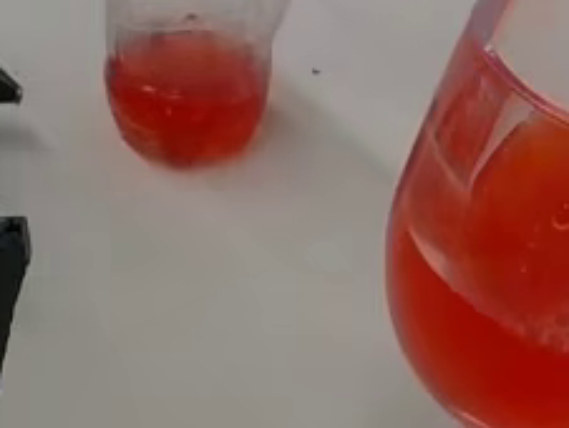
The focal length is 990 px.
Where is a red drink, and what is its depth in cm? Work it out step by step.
Pixel: (185, 89)
Endpoints: (109, 98), (265, 98)
Size in pixels = 265 - 109 = 156 px
Physical size ≈ 5.7 cm
Distance from the camera = focal length * physical size / size in pixels = 990 * 5.7 / 156 = 36.2 cm
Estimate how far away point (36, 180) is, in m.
0.368
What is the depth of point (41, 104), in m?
0.399
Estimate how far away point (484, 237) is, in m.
0.166
